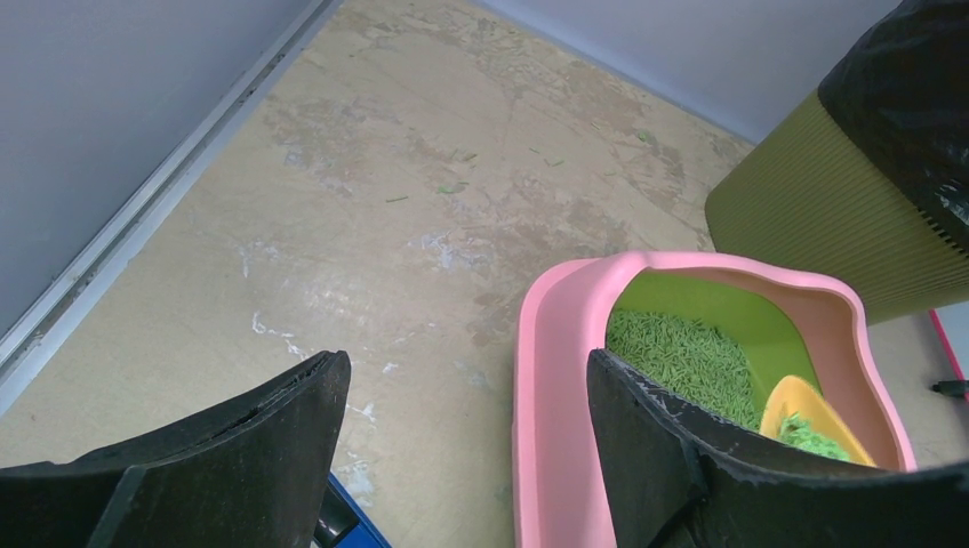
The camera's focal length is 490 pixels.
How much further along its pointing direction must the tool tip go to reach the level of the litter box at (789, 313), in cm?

17.3 cm

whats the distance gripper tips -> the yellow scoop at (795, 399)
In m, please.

0.203 m

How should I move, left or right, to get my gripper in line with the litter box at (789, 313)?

right

